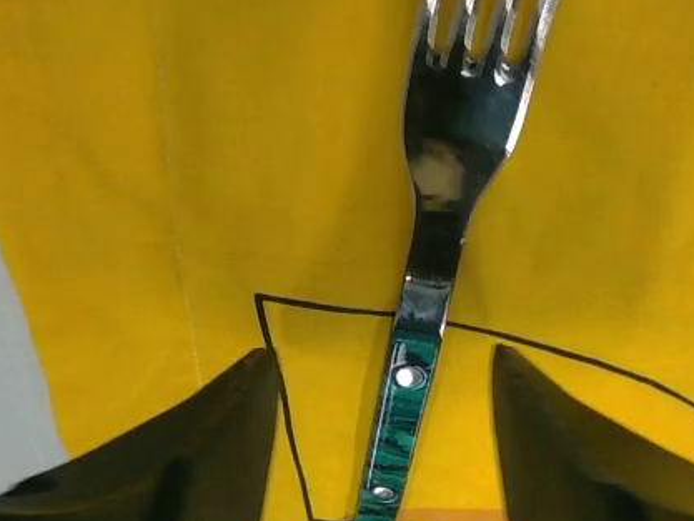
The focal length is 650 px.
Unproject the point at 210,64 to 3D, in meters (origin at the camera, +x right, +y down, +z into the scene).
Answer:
(-0.026, -0.038, 0.128)

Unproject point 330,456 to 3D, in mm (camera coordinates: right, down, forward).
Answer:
(-5, 56, 185)

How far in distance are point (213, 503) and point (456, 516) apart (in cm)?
12.1

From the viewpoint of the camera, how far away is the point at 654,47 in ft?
0.384

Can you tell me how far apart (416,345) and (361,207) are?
36 millimetres

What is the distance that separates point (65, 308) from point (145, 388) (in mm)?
30

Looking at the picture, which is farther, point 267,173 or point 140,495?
point 267,173

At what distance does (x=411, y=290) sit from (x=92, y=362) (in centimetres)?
8.9

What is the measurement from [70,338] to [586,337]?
0.130 metres

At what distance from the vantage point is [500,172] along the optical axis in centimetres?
13.3

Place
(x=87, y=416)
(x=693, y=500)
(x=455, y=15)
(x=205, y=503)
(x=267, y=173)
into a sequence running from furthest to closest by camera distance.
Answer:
(x=87, y=416) > (x=267, y=173) > (x=455, y=15) > (x=205, y=503) > (x=693, y=500)

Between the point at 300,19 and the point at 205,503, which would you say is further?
the point at 300,19

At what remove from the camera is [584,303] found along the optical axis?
0.486 feet

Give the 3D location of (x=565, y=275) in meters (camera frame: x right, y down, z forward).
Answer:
(0.049, 0.003, 0.145)

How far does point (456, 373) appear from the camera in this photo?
16.4 centimetres

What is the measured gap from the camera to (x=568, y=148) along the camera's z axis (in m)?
0.129

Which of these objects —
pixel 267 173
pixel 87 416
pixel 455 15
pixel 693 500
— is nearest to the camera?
pixel 693 500

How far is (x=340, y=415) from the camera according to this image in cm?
17.5

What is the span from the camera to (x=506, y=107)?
0.405ft

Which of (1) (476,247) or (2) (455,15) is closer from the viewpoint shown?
(2) (455,15)

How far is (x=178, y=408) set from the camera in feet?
0.348

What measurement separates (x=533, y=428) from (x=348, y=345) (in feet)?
0.217

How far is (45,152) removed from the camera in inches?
5.58
